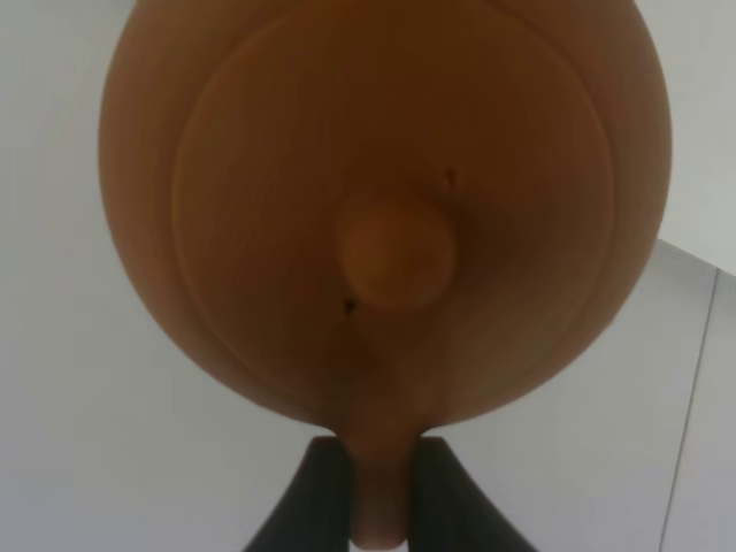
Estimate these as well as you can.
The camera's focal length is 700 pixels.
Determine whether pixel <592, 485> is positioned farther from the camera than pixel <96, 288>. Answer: yes
